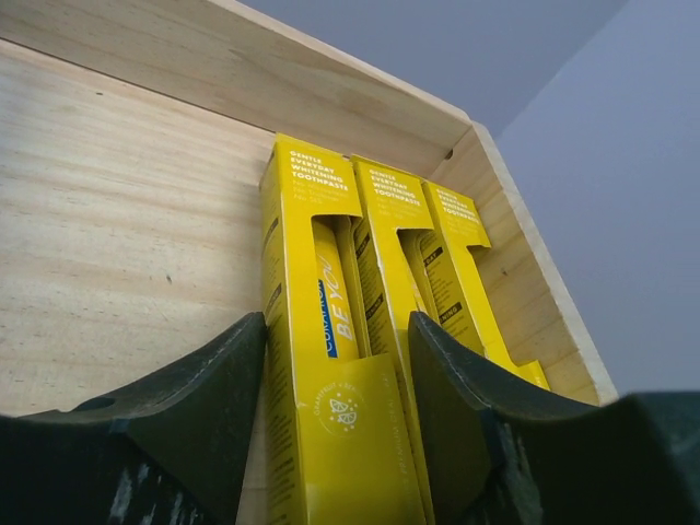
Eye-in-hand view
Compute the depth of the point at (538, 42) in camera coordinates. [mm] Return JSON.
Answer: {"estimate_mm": 361}
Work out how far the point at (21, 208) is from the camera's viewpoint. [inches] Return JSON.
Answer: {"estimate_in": 5.7}
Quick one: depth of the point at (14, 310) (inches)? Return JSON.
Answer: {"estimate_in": 5.0}
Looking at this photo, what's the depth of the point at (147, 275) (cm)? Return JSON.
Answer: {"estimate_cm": 15.3}
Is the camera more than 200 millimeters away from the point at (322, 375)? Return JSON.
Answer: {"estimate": false}
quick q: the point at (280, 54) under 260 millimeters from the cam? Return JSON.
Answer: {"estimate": true}
